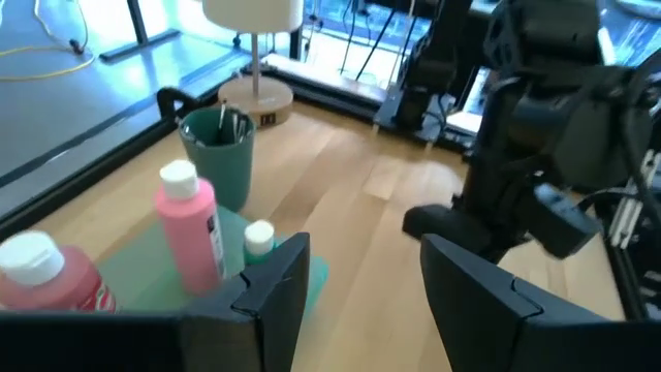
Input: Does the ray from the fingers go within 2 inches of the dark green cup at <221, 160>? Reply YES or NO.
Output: NO
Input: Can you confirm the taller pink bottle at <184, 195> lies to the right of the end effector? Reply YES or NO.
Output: NO
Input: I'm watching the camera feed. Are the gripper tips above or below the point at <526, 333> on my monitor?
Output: above
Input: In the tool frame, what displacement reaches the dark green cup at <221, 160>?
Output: 5.4 inches to the left / 1.7 inches down / 10.6 inches forward
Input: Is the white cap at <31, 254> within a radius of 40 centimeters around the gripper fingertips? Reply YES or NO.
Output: YES
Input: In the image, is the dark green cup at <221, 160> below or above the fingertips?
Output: above
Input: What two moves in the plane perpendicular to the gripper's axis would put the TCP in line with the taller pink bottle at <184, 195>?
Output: 5.2 inches to the left / 1.7 inches down
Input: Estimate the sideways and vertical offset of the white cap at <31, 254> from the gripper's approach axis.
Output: 7.6 inches to the left / 2.0 inches down
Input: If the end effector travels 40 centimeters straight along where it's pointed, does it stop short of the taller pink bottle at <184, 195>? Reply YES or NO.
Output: NO
